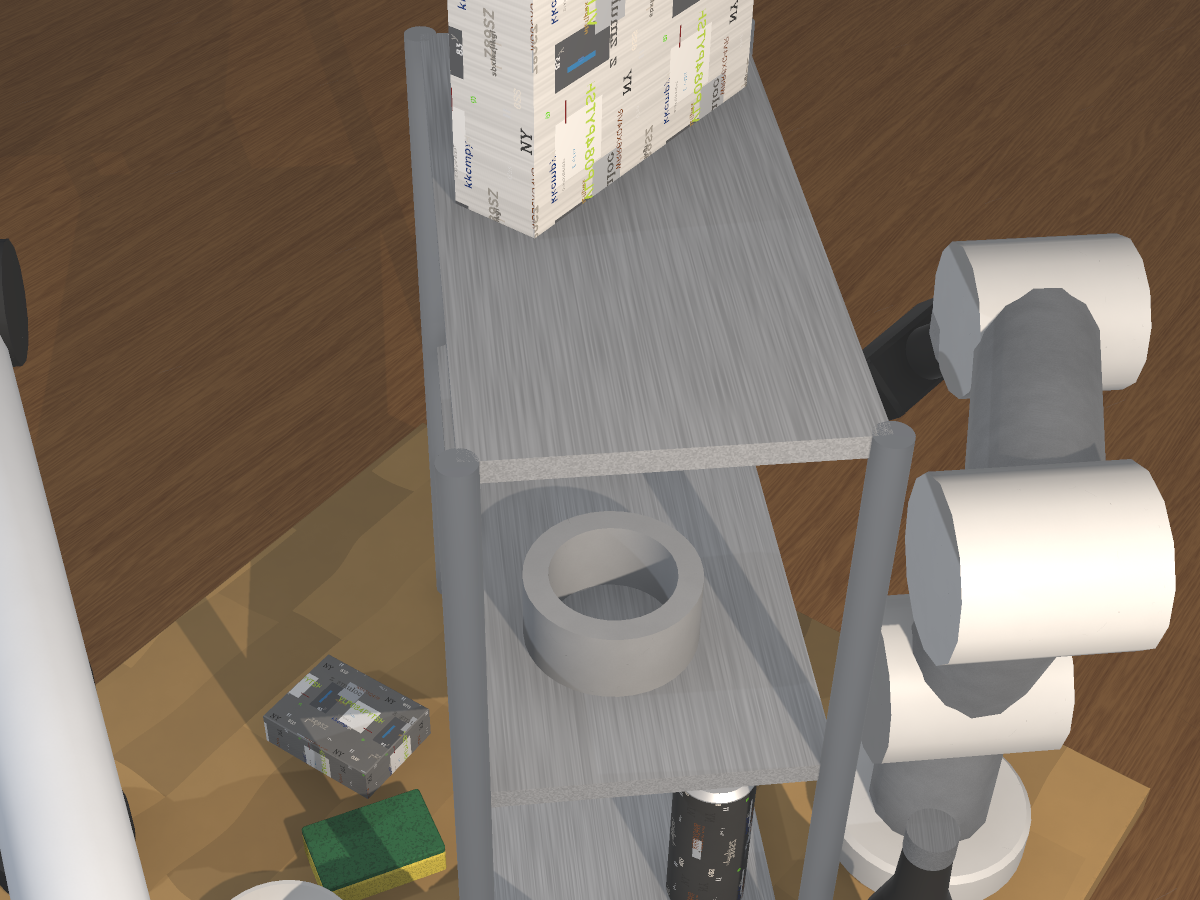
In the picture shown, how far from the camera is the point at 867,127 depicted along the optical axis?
3239 millimetres

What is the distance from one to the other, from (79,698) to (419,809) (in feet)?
1.452

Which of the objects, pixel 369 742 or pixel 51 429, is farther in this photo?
pixel 51 429

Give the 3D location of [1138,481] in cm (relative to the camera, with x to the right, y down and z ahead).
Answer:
(29.6, 1.7, 96.9)

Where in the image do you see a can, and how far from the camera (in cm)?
[709,843], 112.8 cm

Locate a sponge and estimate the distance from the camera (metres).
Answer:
(375, 847), 1.211 metres

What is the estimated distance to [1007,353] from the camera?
1.122 metres

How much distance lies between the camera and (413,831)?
1.221 m

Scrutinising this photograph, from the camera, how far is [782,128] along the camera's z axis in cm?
323.1

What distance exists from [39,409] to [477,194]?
5.924 ft

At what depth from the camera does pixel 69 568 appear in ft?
7.682

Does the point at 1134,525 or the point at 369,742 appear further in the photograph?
the point at 369,742

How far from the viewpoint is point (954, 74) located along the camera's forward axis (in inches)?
133.66

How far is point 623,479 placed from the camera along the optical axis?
3.804ft

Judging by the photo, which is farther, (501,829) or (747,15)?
(501,829)

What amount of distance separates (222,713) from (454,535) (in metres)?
0.579

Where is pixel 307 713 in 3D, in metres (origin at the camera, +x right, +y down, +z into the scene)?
(-0.215, 0.194, 1.297)

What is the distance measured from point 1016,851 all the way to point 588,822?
11.69 inches

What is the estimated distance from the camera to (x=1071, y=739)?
215.3cm
